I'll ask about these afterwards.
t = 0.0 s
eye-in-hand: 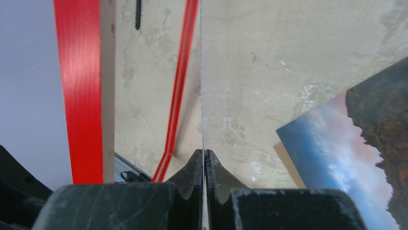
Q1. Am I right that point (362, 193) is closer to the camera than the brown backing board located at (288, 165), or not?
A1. yes

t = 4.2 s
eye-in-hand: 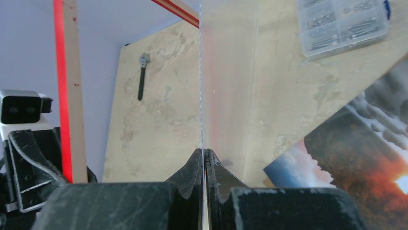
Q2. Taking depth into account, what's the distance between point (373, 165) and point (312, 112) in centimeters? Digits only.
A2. 13.5

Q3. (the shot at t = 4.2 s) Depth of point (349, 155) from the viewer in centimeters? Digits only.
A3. 37.0

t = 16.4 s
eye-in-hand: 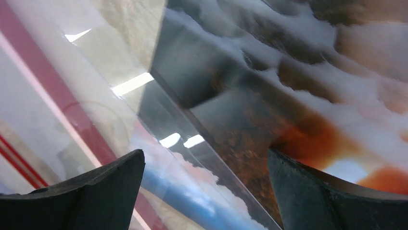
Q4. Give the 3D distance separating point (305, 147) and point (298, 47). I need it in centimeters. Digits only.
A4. 6.6

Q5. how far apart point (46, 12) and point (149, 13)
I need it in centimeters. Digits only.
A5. 10.4

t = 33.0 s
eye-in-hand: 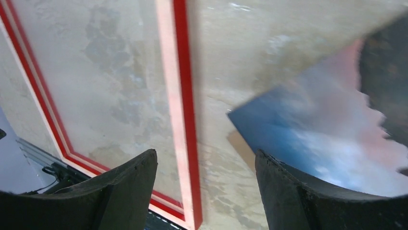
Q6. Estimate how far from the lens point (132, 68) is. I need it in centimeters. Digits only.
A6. 23.6

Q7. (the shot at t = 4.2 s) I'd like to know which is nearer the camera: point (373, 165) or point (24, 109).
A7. point (24, 109)

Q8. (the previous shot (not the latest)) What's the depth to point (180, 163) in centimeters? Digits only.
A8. 20.2

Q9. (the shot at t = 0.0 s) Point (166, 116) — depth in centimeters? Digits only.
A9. 54.5

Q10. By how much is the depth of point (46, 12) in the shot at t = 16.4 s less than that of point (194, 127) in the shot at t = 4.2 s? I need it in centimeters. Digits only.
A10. 43.1

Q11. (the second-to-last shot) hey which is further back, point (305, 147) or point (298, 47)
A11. point (305, 147)

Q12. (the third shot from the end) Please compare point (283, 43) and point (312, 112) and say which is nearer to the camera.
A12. point (312, 112)

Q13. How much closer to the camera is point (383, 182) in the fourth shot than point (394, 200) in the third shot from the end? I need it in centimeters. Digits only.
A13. 17.5

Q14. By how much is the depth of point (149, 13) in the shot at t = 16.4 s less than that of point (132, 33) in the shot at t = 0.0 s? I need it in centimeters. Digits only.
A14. 52.5

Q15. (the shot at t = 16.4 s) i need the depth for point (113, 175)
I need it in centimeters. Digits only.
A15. 9.8

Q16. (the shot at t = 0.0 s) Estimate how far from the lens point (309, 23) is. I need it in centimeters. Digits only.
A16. 29.2

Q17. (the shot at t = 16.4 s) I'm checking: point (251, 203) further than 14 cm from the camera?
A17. yes

